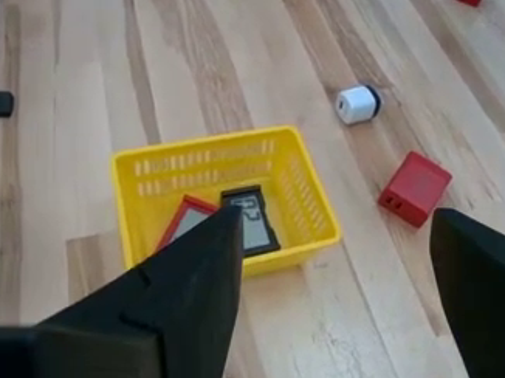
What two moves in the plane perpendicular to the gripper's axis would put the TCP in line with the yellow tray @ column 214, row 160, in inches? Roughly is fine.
To center the yellow tray @ column 214, row 160 on the tool axis, the gripper moves 3 inches to the left and 4 inches down.
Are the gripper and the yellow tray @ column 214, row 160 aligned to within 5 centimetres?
No
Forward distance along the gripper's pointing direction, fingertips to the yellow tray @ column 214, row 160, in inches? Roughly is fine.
The yellow tray @ column 214, row 160 lies ahead of the gripper tips, along the gripper axis, by 12 inches.
